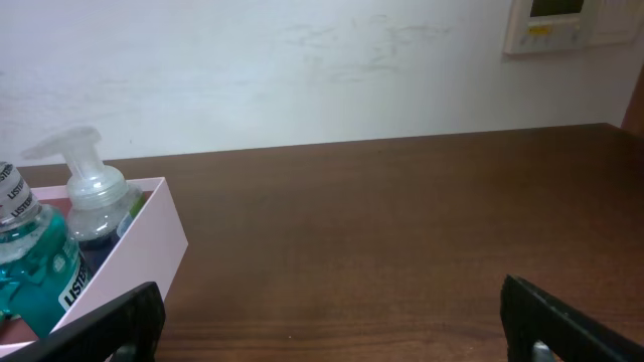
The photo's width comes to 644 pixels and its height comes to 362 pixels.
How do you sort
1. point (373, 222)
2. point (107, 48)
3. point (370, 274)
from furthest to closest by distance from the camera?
point (107, 48)
point (373, 222)
point (370, 274)

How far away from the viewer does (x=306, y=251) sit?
0.363m

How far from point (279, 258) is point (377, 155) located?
0.927ft

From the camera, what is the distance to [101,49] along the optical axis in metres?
0.534

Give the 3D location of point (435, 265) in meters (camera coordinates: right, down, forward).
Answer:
(0.118, 0.087, 0.330)

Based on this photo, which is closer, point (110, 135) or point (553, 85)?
point (553, 85)

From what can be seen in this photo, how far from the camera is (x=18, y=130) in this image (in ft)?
1.960

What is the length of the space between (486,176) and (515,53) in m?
0.226

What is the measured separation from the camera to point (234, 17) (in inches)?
20.22

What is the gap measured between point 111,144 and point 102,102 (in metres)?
0.082

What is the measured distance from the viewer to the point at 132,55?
539 mm

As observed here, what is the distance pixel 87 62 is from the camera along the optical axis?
543 millimetres

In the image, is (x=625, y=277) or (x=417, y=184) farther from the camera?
(x=417, y=184)

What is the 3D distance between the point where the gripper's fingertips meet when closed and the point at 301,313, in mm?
216

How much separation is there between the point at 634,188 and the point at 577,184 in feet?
0.209

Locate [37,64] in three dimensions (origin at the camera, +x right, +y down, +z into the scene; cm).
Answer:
(-47.2, -19.3, 54.3)

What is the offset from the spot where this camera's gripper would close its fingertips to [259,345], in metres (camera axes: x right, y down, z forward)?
(-0.049, 0.102, 0.173)

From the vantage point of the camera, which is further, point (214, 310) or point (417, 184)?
point (417, 184)

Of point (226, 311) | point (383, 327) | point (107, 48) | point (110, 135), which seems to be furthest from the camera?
point (110, 135)

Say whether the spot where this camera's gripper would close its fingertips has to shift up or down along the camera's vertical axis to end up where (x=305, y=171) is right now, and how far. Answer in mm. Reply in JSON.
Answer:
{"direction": "up", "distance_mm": 48}

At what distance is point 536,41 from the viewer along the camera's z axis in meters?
0.516

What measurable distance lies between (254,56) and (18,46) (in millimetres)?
383

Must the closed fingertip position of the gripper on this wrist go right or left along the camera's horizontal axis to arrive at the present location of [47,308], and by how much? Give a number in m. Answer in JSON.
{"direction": "left", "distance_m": 0.179}

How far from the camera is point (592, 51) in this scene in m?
0.534

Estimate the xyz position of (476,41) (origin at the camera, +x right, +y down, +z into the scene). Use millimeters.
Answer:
(256, -225, 528)

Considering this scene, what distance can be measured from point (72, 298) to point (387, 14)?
0.525 m

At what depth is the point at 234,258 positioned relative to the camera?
0.362 m
